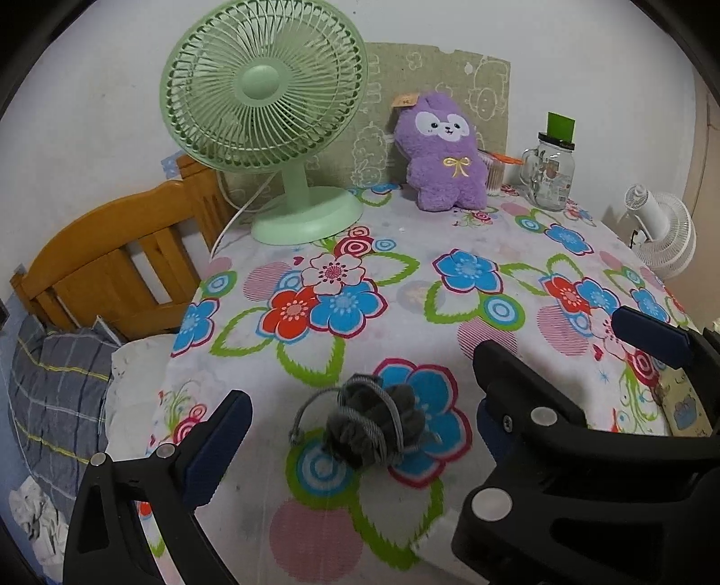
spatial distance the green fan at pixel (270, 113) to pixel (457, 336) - 26.7 centimetres
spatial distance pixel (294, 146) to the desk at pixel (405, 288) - 19.0 centimetres
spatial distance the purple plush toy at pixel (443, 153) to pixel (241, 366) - 38.1 centimetres
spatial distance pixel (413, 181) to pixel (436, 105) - 15.4 centimetres
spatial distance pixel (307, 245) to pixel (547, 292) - 29.6 centimetres
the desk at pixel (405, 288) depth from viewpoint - 27.3 centimetres
